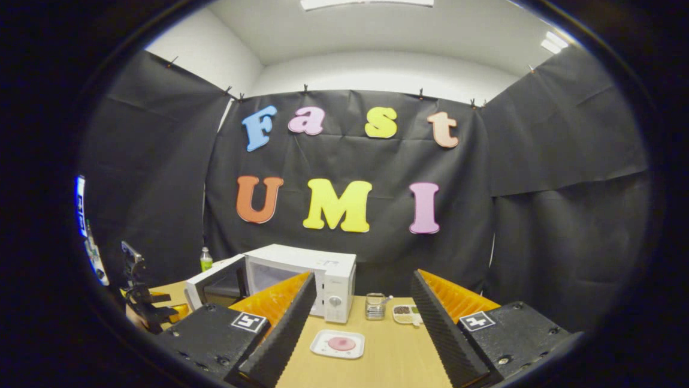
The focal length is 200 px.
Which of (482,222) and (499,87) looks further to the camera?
(499,87)

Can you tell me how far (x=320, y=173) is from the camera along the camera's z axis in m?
1.099

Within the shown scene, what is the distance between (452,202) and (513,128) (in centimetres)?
64.2

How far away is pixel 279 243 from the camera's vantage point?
41.39 inches

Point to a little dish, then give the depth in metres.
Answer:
(407, 313), 0.626 metres

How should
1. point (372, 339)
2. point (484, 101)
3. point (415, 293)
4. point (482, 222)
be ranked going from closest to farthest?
point (415, 293), point (372, 339), point (482, 222), point (484, 101)

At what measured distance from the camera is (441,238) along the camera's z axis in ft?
3.194

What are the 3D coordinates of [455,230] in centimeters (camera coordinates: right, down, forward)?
(63.7, 23.7, 96.4)

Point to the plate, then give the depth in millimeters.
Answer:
(338,343), 426 millimeters

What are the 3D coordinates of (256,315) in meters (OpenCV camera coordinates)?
(-0.050, 0.074, 0.078)

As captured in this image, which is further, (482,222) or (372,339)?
(482,222)

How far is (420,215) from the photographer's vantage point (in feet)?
3.233

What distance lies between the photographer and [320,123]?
1.140 meters

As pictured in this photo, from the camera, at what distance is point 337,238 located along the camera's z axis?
1.034 metres

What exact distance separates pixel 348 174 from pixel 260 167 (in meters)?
0.553

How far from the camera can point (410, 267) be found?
96.3 cm

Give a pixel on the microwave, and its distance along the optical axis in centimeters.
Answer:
(339,283), 56.1 centimeters

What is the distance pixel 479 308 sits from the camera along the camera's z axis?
0.070 m

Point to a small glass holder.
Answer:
(375, 306)

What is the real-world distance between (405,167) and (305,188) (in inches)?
23.15

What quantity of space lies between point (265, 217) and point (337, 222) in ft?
1.425
